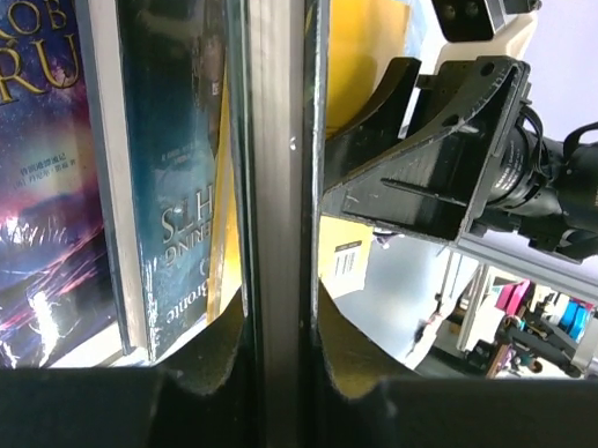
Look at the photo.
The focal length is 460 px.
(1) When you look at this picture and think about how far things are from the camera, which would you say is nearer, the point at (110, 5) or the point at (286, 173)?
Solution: the point at (286, 173)
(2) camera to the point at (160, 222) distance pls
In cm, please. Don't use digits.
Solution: twenty-one centimetres
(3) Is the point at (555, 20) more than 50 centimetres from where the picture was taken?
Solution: yes
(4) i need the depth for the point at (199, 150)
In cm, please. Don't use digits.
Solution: twenty-three centimetres
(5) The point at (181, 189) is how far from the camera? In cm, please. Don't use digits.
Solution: twenty-two centimetres
